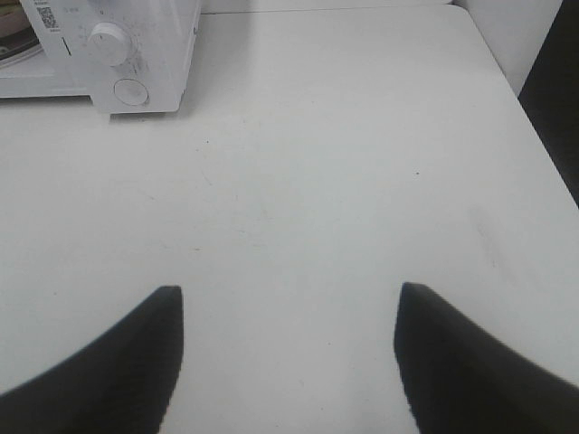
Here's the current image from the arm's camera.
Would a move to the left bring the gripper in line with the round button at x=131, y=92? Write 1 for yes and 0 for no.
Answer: 1
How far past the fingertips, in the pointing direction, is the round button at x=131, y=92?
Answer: 403 millimetres
